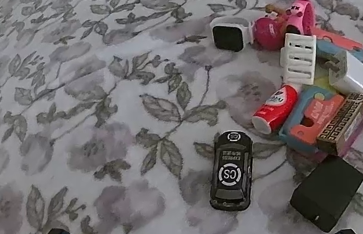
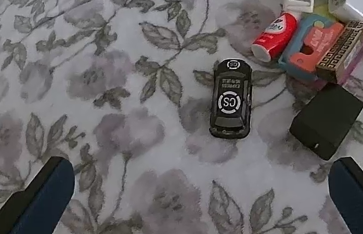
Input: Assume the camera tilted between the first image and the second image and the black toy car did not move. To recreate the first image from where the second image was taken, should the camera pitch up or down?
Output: Up
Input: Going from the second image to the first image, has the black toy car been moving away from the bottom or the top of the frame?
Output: The top
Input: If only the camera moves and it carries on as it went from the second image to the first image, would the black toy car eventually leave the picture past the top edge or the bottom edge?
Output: The bottom edge
